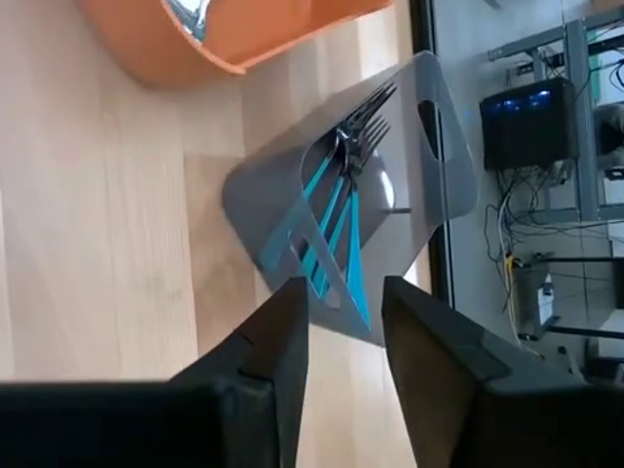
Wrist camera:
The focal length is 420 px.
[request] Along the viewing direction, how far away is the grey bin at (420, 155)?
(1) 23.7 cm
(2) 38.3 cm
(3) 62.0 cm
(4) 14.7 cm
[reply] 2
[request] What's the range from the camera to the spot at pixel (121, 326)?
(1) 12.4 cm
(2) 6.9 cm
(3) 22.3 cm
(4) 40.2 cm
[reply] 3
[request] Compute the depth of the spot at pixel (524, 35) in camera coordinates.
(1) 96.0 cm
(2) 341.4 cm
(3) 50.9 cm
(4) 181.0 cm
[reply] 2
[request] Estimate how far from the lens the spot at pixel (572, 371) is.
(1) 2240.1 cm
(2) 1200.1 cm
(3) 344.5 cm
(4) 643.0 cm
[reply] 3
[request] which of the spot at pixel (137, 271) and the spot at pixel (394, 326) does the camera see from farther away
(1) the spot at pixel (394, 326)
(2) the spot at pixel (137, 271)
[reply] 2
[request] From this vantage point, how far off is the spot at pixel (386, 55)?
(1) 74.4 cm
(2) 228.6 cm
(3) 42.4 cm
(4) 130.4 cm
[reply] 3
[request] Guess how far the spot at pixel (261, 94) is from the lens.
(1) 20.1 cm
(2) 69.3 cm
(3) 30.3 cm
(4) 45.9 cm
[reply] 3
